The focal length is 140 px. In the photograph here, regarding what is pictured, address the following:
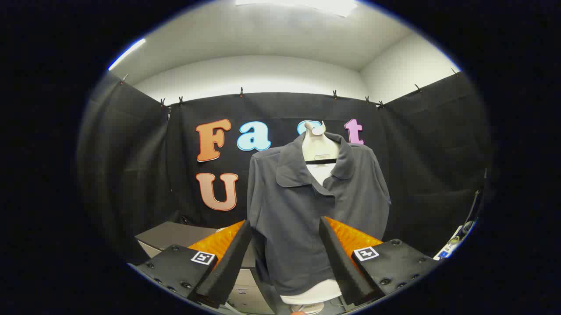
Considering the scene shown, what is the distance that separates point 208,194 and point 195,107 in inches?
33.64

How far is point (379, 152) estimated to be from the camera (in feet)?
3.541

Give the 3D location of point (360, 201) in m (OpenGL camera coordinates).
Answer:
(0.236, -0.132, -0.381)

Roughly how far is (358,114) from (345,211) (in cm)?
112.8

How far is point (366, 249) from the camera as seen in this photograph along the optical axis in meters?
0.065

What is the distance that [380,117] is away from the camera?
1160mm

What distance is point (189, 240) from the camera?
16.45 inches

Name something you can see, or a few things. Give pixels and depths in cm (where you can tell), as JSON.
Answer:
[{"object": "white mannequin torso", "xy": [320, 146], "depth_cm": 42.5}, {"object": "white ceiling", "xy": [263, 39]}, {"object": "grey shirt", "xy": [302, 210], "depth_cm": 36.8}, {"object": "grey counter", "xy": [170, 234]}]

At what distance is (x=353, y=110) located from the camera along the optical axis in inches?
44.04

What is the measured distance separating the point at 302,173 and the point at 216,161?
2.659 feet

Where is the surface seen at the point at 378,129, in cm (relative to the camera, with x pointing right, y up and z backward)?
(89.8, 37.5, -111.9)

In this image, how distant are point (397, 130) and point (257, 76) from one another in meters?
1.484

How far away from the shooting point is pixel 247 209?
382 mm

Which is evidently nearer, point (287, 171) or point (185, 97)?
point (287, 171)

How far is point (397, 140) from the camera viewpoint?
1.017 meters

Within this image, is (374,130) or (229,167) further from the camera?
(374,130)

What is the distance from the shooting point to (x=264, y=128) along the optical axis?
1.023 m

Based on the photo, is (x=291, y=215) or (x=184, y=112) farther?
(x=184, y=112)
